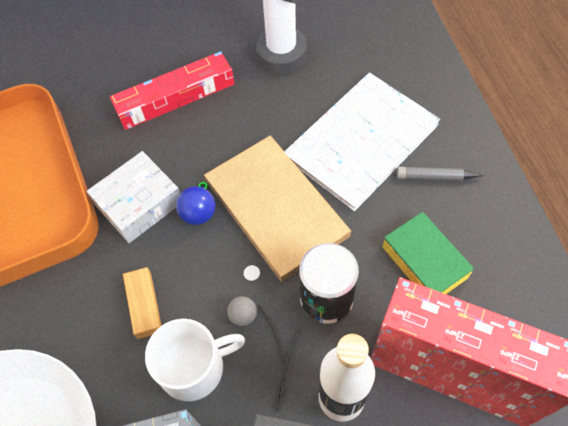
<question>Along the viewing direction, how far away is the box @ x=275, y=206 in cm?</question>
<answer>About 92.6 centimeters</answer>
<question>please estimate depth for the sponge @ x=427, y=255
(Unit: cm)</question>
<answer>About 86.8 centimeters</answer>
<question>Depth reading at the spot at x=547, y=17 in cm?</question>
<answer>About 233.8 centimeters</answer>
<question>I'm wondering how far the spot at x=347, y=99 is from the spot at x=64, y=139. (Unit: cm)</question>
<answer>About 45.4 centimeters</answer>
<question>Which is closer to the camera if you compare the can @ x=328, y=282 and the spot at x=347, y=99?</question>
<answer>The can @ x=328, y=282</answer>
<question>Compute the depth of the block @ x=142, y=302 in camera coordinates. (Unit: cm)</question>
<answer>About 86.0 centimeters</answer>
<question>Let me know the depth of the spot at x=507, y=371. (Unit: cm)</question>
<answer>About 65.4 centimeters</answer>
